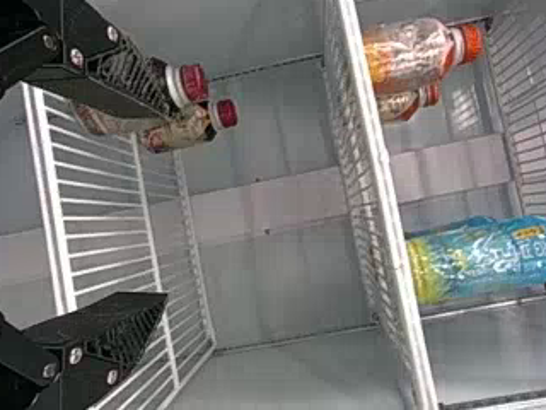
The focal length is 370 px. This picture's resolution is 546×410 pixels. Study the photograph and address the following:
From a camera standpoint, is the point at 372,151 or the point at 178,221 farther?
the point at 178,221

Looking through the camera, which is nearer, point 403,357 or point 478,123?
point 403,357

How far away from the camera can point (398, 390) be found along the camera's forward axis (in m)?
0.38

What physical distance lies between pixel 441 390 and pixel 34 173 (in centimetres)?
75.5

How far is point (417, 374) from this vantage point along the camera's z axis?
295mm

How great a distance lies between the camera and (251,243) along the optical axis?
0.66 metres

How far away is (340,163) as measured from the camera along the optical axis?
0.64m

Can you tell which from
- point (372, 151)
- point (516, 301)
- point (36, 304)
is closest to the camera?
point (372, 151)

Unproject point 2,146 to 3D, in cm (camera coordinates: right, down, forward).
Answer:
(-51.5, -11.3, 73.1)

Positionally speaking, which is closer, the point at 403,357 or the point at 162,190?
the point at 403,357

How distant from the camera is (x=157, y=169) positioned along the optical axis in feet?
2.15

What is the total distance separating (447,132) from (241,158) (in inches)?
14.50

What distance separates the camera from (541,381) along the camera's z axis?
335mm

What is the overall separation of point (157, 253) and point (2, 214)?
0.33 metres

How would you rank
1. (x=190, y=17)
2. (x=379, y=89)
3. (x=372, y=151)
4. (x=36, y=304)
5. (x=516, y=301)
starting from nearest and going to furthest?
1. (x=372, y=151)
2. (x=379, y=89)
3. (x=190, y=17)
4. (x=516, y=301)
5. (x=36, y=304)

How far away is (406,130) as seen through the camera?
0.64m

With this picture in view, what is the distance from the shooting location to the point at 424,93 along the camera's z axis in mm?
485

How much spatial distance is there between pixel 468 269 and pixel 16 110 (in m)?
0.71

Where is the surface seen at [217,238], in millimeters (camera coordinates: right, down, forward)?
(-97, 58, 659)

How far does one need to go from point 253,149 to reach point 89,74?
1.761ft

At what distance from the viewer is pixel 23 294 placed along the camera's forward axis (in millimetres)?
712

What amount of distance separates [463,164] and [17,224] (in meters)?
0.82

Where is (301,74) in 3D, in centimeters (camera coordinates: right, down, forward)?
(5.1, -23.3, 65.6)
